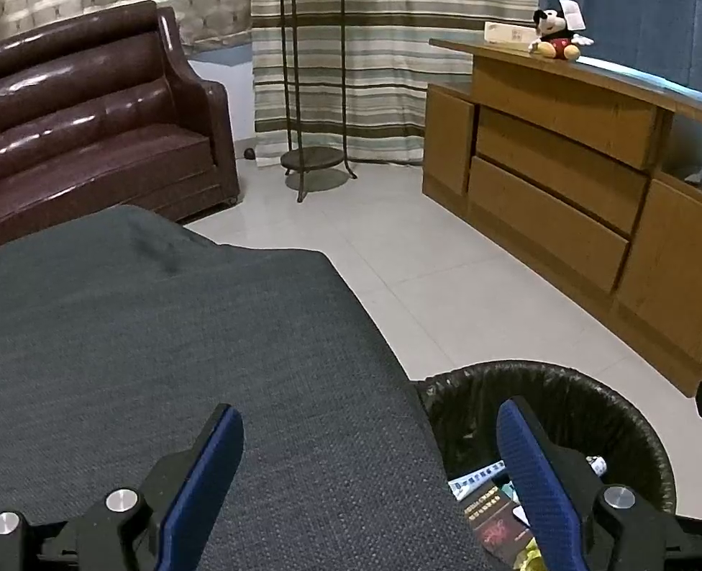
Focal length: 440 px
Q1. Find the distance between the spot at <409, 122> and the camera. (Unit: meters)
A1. 1.92 meters

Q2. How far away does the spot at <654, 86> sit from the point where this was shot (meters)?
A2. 0.85 meters

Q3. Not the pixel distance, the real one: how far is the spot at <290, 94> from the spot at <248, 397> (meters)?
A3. 1.89 meters

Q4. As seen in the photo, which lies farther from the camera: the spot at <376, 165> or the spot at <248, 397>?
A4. the spot at <376, 165>

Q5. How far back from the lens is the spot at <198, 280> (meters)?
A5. 0.32 meters

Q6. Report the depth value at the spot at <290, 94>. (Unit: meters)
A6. 1.86 meters

